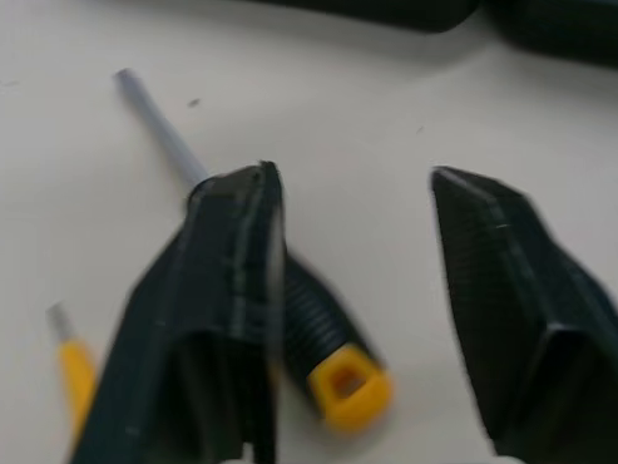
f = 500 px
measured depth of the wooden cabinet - not in this picture
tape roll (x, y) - not in the image
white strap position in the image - not in this picture
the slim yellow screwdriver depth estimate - 165 millimeters
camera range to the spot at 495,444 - 72 millimeters
